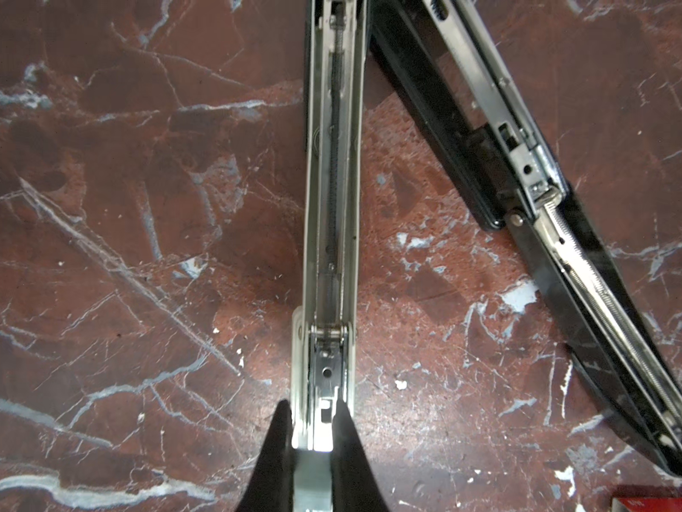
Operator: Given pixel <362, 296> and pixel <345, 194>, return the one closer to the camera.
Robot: pixel <345, 194>
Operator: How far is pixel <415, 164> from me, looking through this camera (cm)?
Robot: about 15.2 cm
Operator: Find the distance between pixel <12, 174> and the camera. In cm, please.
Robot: about 12.6 cm
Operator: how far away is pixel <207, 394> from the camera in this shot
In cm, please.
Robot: about 14.5 cm
